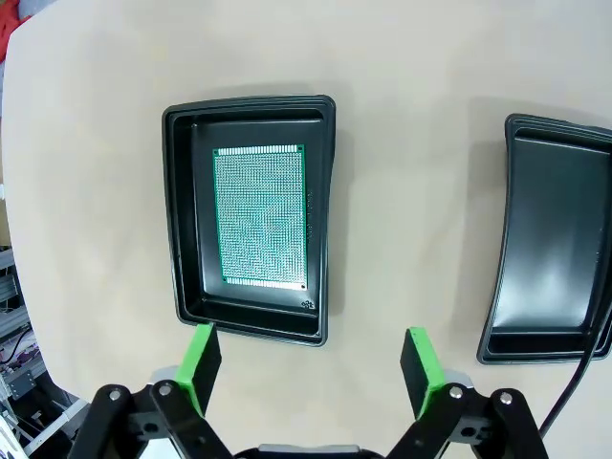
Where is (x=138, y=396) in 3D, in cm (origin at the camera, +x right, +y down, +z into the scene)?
(-5.5, 5.1, 9.4)

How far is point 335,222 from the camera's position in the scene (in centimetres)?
27.1

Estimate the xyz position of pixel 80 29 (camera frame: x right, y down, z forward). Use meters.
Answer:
(-0.260, -0.242, 0.279)

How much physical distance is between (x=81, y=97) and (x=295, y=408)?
0.411 metres

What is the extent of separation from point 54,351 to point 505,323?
61.0 cm

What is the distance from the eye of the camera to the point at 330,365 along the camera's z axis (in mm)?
305

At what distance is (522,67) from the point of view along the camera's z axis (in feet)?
0.673

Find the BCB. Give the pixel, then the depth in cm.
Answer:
(260,215), 28.2 cm

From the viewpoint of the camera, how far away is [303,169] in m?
0.264

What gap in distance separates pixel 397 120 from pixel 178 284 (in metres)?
0.229

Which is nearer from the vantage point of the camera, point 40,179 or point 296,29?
point 296,29

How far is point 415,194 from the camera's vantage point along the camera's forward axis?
25.1 centimetres

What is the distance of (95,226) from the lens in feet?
1.087

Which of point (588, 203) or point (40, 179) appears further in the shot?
point (40, 179)

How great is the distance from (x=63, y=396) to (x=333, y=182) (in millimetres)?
2111

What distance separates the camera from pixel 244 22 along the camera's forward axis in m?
0.245

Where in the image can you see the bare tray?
[550,249]

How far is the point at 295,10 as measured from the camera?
9.22 inches
